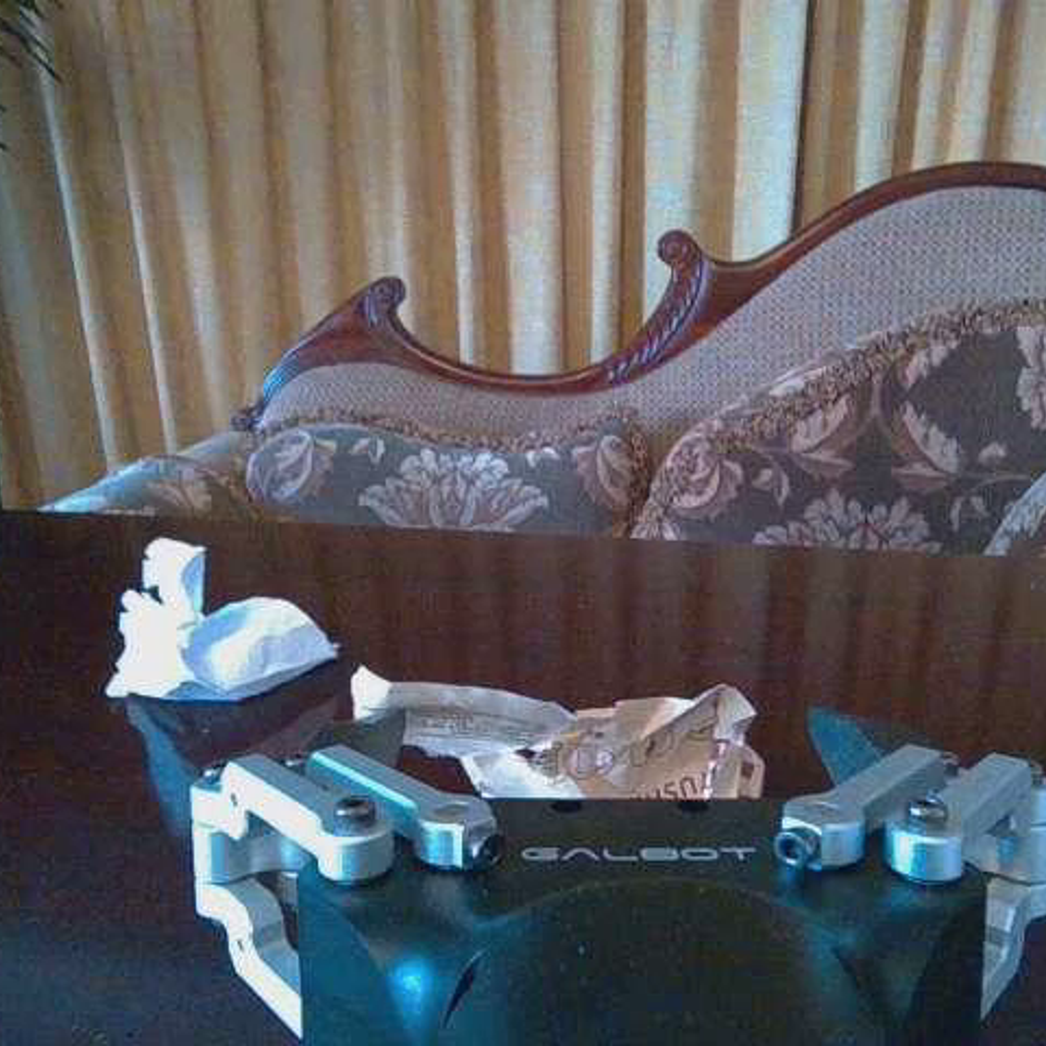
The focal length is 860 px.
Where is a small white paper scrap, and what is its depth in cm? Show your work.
Position in the image: (181, 654)
Endpoints: (121, 614), (336, 653)
Span in the image = √((336 - 121)² + (653 - 614)²) = 219 px
Actual span ≈ 7.8 cm
Distance from the camera = focal length × actual span / span in the image = 860 × 7.8 / 219 = 30.6 cm
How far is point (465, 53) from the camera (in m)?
1.967
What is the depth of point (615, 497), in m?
1.442
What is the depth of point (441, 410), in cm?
159.2
